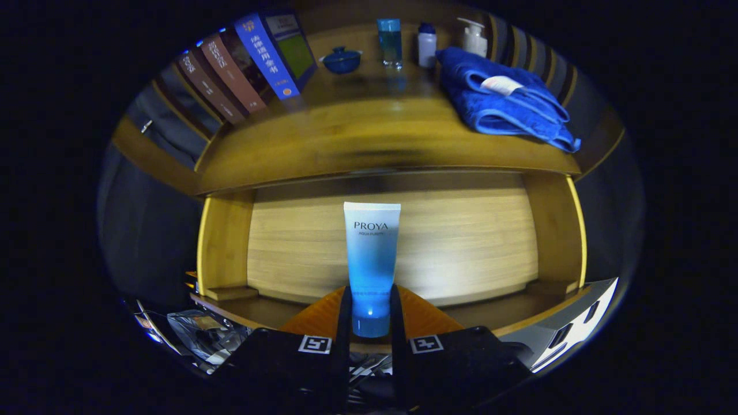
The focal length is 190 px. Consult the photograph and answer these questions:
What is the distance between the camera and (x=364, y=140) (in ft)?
0.555

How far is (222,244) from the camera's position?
0.695ft

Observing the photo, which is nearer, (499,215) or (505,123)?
(505,123)

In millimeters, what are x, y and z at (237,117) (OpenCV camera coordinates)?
(-227, -187, 209)

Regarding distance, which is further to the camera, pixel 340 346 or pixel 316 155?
pixel 316 155

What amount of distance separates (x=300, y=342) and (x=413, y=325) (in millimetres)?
56

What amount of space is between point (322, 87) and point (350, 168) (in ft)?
0.646

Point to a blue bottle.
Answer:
(390, 41)

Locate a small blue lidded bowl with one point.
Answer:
[341,60]

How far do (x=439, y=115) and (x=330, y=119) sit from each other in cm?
12.2

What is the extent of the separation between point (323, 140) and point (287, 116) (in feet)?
0.314

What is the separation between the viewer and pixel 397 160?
158 millimetres

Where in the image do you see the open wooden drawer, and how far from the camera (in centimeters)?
(461,242), 23.9 centimeters

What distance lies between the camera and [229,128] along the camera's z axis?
8.54 inches

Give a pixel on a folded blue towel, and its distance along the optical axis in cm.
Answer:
[507,101], 11.0 cm

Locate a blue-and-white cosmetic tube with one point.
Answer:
[372, 253]

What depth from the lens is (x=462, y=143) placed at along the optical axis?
0.157m

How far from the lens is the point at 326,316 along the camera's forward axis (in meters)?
0.093

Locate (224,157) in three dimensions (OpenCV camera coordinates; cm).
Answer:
(-21.2, -9.5, 19.3)

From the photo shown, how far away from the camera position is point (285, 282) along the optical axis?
0.247m

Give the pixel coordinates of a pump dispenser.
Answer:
[474,37]

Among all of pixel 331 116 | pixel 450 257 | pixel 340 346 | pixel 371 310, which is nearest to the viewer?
pixel 340 346

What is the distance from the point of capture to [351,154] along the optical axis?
0.543 ft
